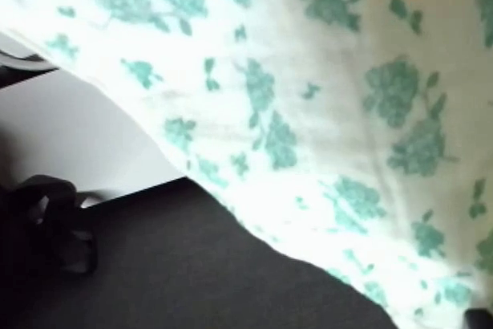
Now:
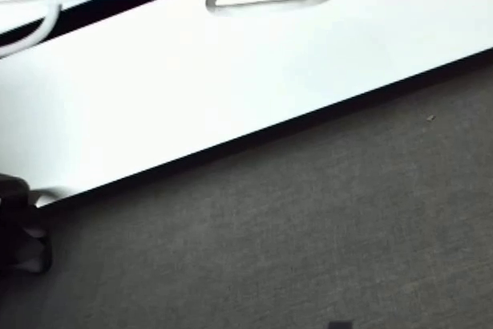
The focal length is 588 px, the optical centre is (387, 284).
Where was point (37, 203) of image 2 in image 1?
[82, 204]
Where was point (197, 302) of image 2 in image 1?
[241, 313]
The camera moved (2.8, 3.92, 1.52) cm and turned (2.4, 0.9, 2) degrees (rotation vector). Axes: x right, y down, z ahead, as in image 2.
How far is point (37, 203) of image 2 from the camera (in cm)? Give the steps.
Same point in image 1: (82, 204)
Lens distortion: small
Without the rotation = (82, 204) rotated by (-2.4, -0.9, -2) degrees = (69, 239)
Parallax in y = 239 - 203 = 36 px
Pixels from centre = 239 - 284 = -45 px
Depth = (focal length × move down - pixels from centre × move ahead) / parallax = (588 × 3.92 - (-45) × 1.52) / 36 = (2304.96 - (-68.4)) / 36 = 2373.36 / 36 = 65.9 cm
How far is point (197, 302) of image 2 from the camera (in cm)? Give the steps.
Same point in image 1: (241, 313)
Lens distortion: small
Without the rotation = (241, 313) rotated by (-2.4, -0.9, -2) degrees = (232, 343)
Parallax in y = 343 - 302 = 41 px
Pixels from centre = 343 - 284 = 59 px
Depth = (focal length × move down - pixels from centre × move ahead) / parallax = (588 × 3.92 - 59 × 1.52) / 41 = (2304.96 - 89.68) / 41 = 2215.28 / 41 = 54.0 cm
